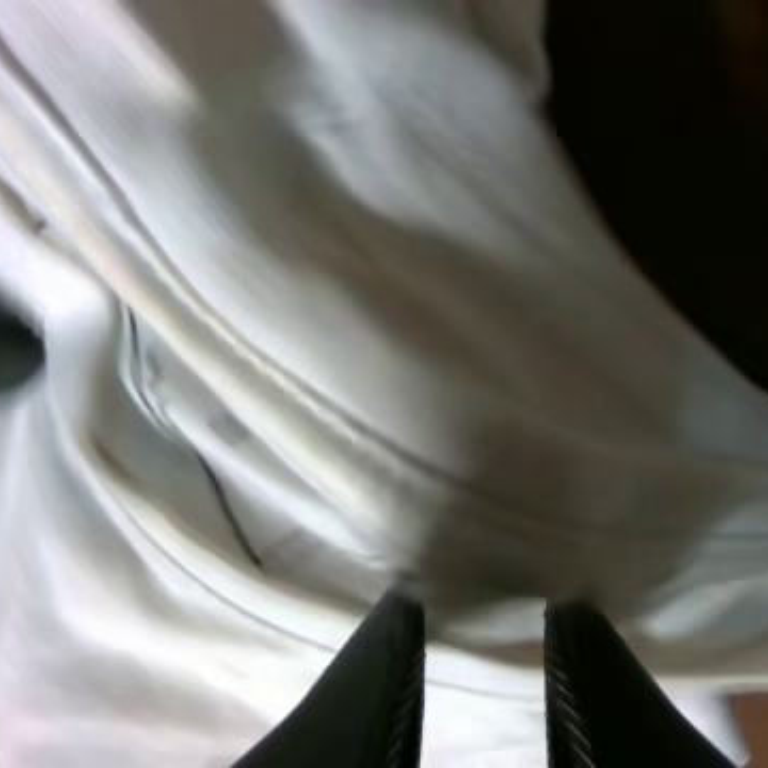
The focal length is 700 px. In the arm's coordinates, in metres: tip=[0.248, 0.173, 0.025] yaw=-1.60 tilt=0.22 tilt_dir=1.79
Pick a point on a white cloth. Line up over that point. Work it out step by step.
White cloth: at (376, 385)
Spot straight below the gripper: (511, 531)
Error right in the picture ≈ -0.023 m
Error up in the picture ≈ 0.023 m
Picture right, in the arm's axes = (cos(yaw), sin(yaw)) = (cos(-1.60), sin(-1.60)) = (-0.029, -1.000)
Picture up, in the arm's axes = (-sin(yaw), cos(yaw)) = (1.000, -0.029)
Move = error right * picture right + error up * picture up = -0.023 * (-0.029, -1.000) + 0.023 * (1.000, -0.029) = (0.024, 0.022) m
Goal = tip + move = (0.248, 0.173) + (0.024, 0.022) = (0.272, 0.195) m
Length of the move = sqrt(0.024^2 + 0.022^2) = 0.033 m
Lined up already (within 0.02 m)? 0.033 >= 0.02, so no
